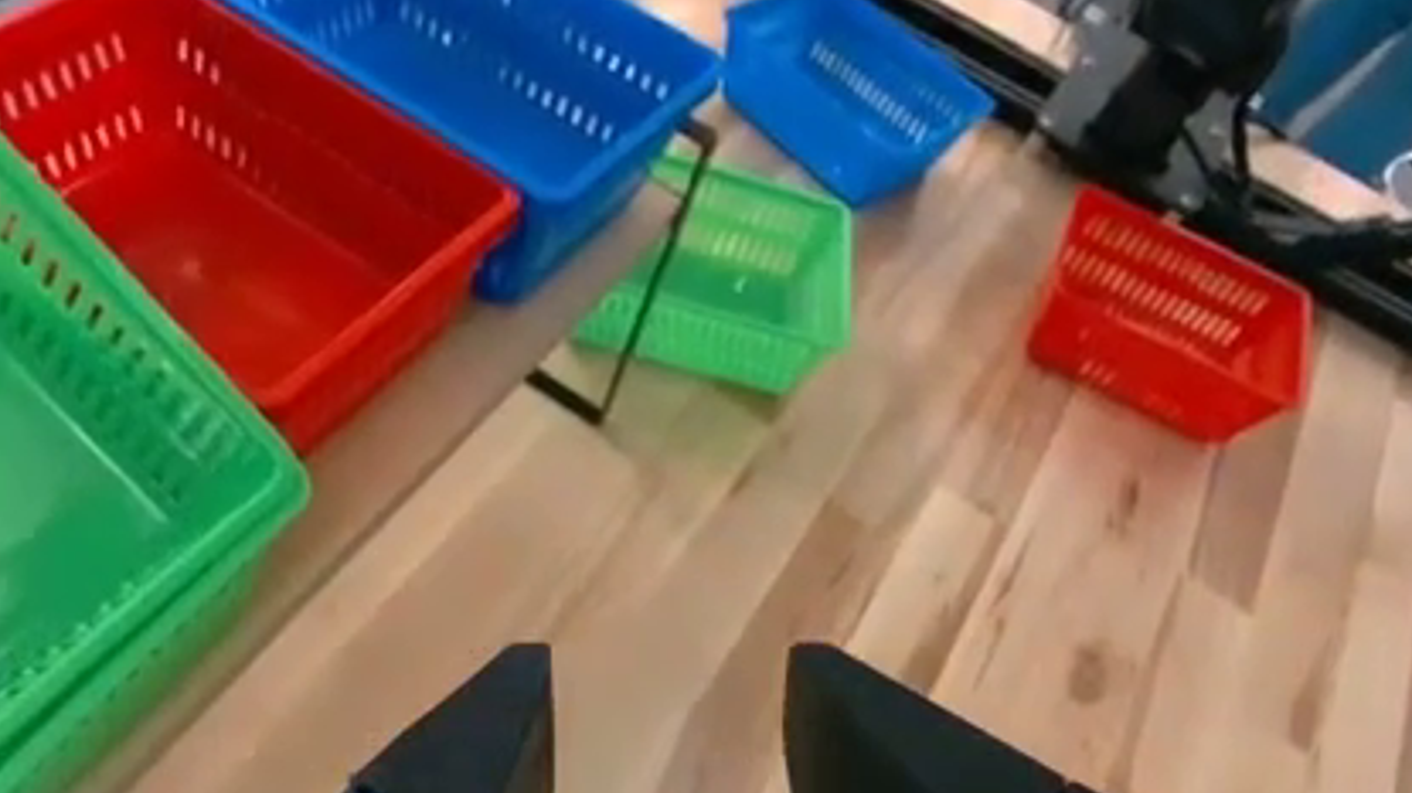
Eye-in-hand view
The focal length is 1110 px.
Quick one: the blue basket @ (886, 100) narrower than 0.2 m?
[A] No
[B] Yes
B

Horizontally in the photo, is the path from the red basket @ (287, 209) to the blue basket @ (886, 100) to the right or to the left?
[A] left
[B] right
B

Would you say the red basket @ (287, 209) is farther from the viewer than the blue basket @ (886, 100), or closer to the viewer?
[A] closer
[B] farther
A

